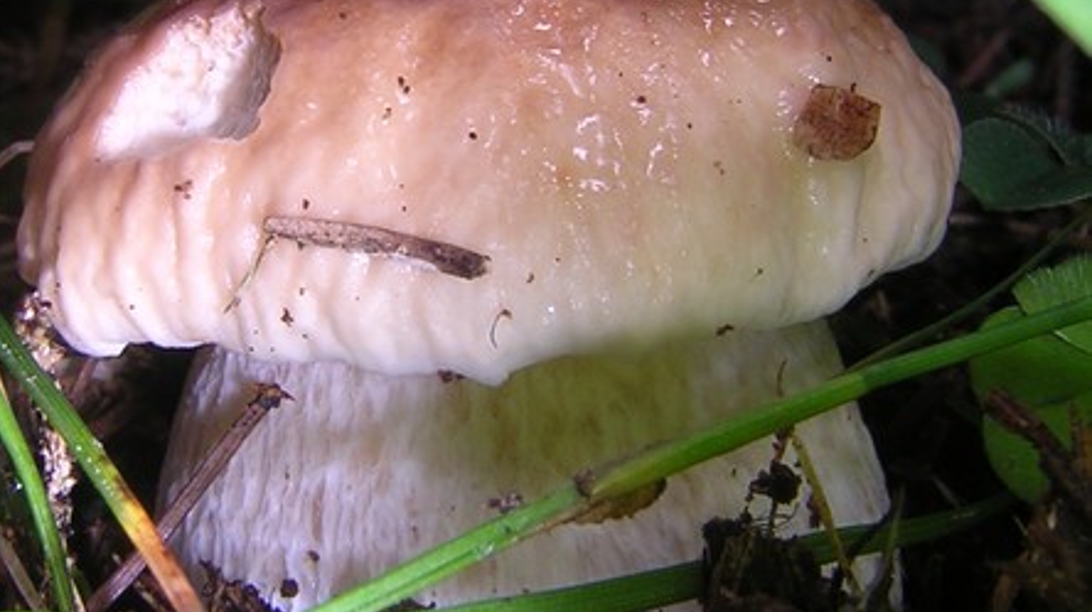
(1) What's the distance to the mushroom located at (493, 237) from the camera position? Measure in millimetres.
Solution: 148 millimetres
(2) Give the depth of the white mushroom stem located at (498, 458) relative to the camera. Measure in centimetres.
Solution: 16.7 centimetres
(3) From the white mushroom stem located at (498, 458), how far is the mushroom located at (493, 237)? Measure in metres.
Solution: 0.027 metres
